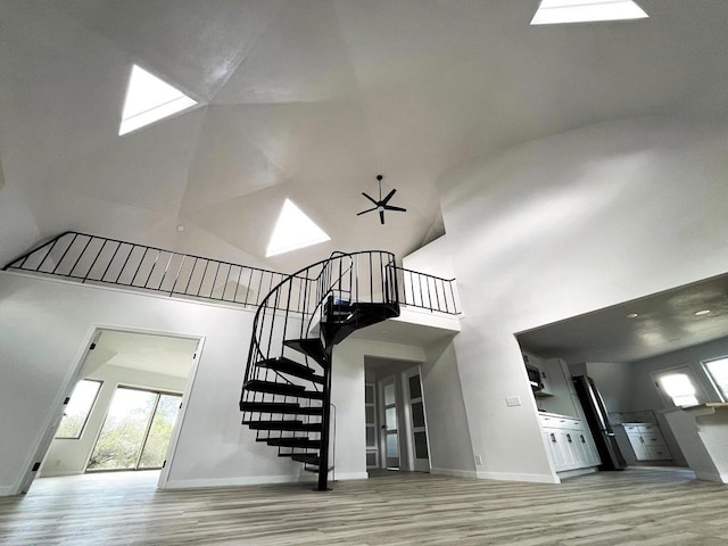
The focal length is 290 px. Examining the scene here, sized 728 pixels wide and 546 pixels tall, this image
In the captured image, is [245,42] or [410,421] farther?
[410,421]

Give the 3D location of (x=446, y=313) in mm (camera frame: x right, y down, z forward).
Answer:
(1477, 723, 5215)

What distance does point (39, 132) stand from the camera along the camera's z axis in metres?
3.35

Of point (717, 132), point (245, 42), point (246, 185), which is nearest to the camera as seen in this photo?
point (717, 132)

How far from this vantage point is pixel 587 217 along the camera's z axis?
3.97 metres

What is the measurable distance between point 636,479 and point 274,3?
774 cm

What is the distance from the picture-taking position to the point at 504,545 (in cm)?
136

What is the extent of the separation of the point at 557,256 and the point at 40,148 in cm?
680

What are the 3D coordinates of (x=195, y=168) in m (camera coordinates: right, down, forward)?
(-3.02, -1.86, 5.21)

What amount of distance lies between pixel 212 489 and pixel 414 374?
3938mm

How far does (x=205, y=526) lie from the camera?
1776 mm

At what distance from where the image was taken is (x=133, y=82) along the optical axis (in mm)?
3801

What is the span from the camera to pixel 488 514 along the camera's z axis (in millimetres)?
1982

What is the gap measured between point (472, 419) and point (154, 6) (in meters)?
6.80

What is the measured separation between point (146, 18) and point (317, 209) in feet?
13.2

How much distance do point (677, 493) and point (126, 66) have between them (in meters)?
7.50

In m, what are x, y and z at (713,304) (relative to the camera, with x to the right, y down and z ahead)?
(4.62, 0.41, 3.85)

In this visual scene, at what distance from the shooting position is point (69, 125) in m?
3.54

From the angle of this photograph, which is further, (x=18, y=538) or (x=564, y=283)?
(x=564, y=283)

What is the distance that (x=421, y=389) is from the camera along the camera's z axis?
5793mm

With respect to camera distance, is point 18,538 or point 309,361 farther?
point 309,361

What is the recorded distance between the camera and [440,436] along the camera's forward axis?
514cm

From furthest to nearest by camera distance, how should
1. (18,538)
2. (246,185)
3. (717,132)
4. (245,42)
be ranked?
(246,185) → (245,42) → (717,132) → (18,538)
